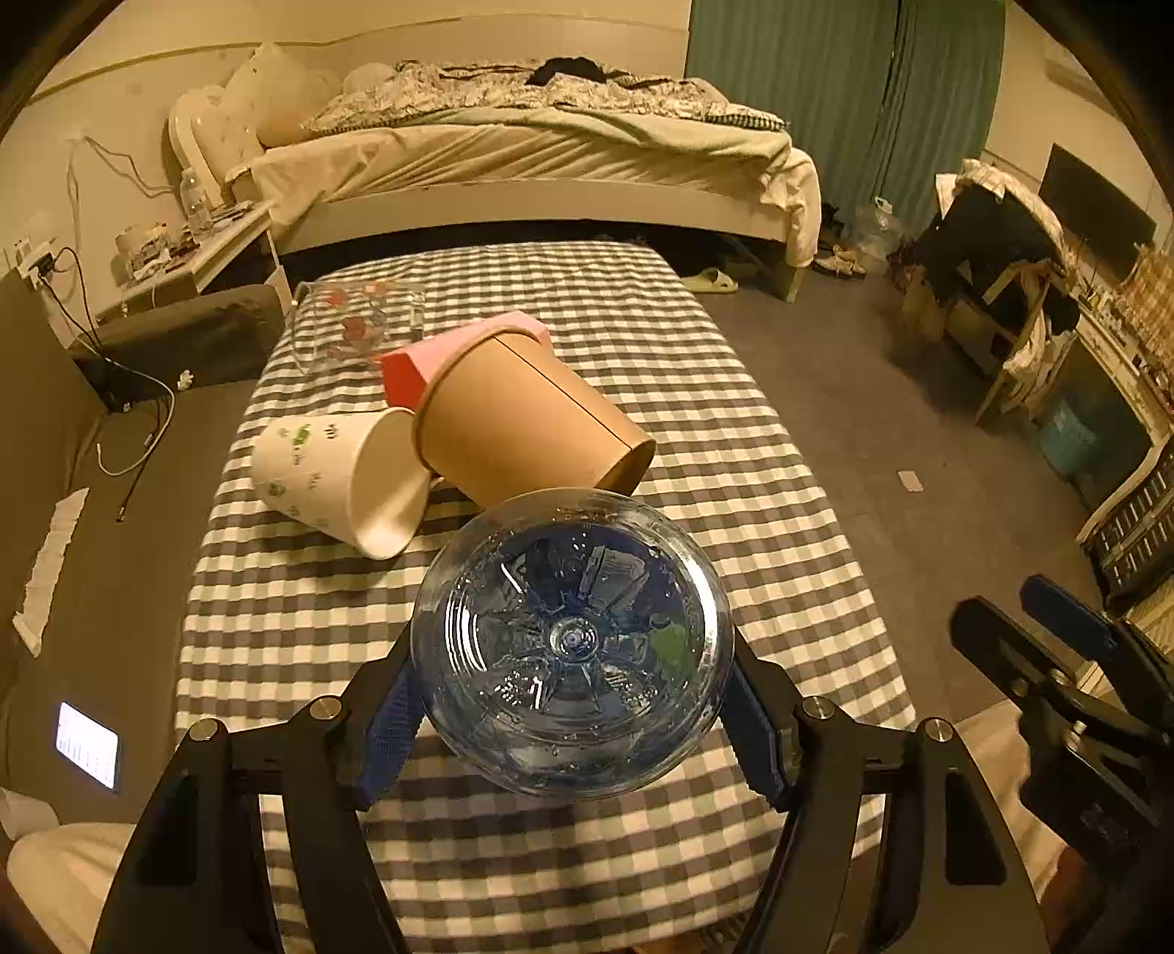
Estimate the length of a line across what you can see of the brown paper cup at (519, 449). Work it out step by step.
Physical span ≈ 7.3 cm
Edge pixels: (475, 501), (580, 378)
Span in the image = √((580 − 475)² + (501 − 378)²) = 162 px
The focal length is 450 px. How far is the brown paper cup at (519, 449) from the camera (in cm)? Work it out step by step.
Distance from the camera = focal length × physical span / span in the image = 450 × 7.3 / 162 = 20.3 cm
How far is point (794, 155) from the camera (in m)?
1.027
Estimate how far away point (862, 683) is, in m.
0.189
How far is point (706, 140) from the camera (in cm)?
99.0
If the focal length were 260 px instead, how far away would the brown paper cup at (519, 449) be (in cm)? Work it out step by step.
Distance from the camera = focal length × physical span / span in the image = 260 × 7.3 / 162 = 11.7 cm
